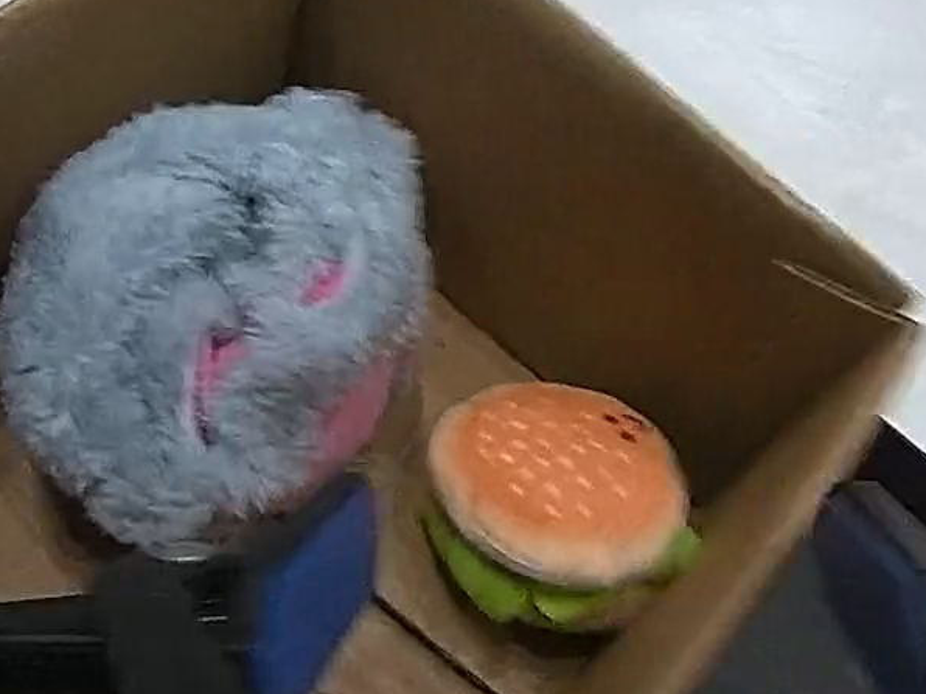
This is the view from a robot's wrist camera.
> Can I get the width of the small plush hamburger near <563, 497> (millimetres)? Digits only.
49
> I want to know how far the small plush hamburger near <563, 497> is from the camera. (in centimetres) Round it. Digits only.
22
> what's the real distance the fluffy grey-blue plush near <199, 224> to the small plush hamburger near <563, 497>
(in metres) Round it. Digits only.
0.08
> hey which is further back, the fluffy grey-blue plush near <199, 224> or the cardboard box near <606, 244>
cardboard box
